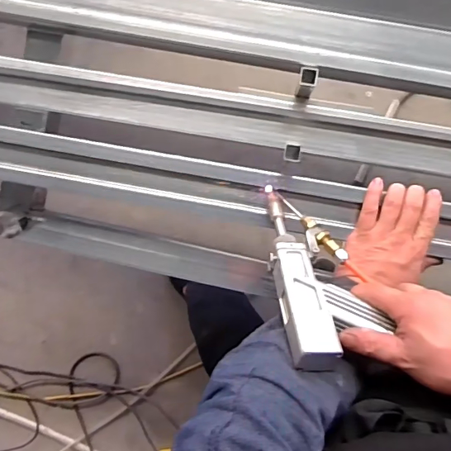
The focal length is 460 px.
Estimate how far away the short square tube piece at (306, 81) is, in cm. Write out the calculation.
Edge pixels: (310, 67), (303, 99)
Actual span ≈ 4.0 cm
Span in the image = √((310 - 303)² + (99 - 67)²) = 33 px
Distance from the camera = focal length · actual span / span in the image = 460 · 4.0 / 33 = 55.8 cm
